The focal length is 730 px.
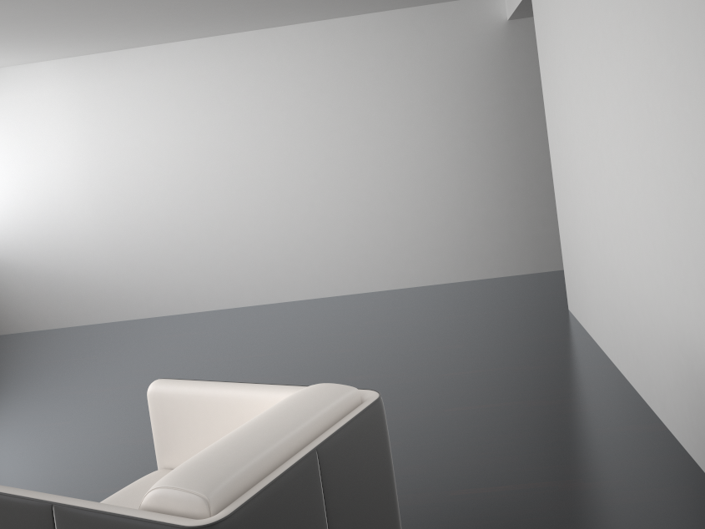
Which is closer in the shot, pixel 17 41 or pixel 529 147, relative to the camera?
pixel 17 41

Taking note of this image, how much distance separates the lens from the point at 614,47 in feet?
9.97

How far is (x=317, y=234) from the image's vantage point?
6.75 metres

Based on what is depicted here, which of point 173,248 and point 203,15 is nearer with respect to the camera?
point 203,15

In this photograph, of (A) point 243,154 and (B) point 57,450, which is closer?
(B) point 57,450

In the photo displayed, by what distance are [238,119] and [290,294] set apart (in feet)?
5.49

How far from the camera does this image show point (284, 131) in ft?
21.7

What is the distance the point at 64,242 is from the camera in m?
7.00

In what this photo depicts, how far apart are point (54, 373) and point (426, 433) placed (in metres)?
3.22

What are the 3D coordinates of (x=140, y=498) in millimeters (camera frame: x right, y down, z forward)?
(-632, 693, 2302)

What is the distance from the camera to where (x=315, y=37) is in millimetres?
6441

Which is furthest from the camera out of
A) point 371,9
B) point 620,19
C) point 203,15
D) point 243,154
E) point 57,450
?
point 243,154

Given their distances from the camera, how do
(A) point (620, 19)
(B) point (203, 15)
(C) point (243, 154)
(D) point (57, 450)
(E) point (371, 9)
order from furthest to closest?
(C) point (243, 154) > (E) point (371, 9) > (B) point (203, 15) > (D) point (57, 450) > (A) point (620, 19)

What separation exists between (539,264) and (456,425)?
3.41 metres

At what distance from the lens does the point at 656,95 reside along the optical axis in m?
2.60

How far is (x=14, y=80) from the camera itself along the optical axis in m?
6.78

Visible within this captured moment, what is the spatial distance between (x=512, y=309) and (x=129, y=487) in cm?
359

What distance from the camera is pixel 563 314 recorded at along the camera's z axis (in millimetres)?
5109

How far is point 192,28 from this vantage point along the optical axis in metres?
6.03

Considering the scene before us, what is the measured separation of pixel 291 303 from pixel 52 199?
8.09 ft

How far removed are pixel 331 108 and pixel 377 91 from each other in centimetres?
44

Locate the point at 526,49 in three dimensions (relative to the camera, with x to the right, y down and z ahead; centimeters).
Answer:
(153, -189, 628)

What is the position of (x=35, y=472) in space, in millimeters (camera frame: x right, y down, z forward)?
(-1510, 983, 3672)
